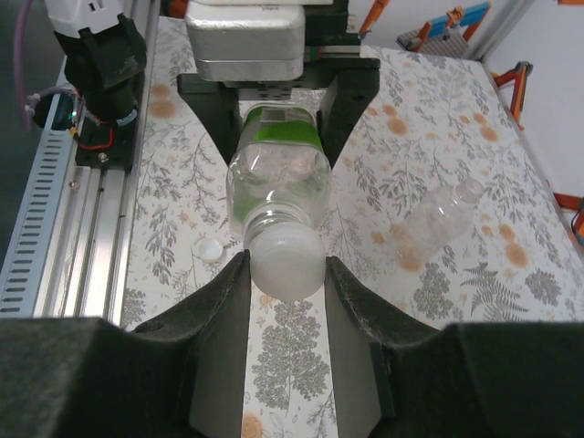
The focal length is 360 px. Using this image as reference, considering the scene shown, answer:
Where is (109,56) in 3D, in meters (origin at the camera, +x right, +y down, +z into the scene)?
(-0.212, -0.186, 0.410)

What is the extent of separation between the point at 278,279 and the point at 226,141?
0.367 ft

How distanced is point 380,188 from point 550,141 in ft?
1.336

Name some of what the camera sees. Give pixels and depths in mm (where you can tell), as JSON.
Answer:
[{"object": "loose cap", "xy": [211, 250], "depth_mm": 460}, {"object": "clear bottle", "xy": [438, 224]}, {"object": "white cap", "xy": [286, 259], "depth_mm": 148}]

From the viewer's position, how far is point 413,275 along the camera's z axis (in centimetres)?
51.1

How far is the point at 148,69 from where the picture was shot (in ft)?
1.930

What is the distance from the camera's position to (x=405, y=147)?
0.634m

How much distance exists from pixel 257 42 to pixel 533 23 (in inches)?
34.71

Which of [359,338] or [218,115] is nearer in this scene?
[359,338]

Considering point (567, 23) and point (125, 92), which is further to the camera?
point (567, 23)

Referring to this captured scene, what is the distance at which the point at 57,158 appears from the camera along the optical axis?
18.72 inches

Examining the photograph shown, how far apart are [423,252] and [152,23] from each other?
61.1 centimetres

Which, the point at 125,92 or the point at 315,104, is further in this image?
the point at 315,104

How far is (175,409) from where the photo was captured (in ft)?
0.197

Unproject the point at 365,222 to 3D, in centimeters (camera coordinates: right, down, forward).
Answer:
(10.7, 0.7, 53.7)

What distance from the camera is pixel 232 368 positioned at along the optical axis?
9.8cm

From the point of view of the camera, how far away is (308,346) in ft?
1.413

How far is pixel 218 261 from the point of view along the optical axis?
45.6 cm
